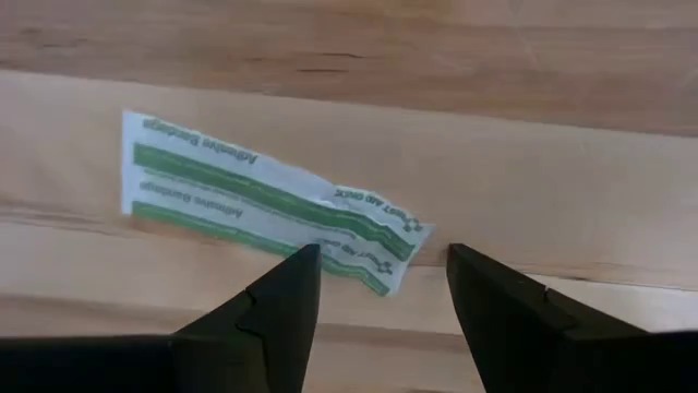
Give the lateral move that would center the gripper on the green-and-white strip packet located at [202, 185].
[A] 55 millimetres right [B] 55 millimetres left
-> B
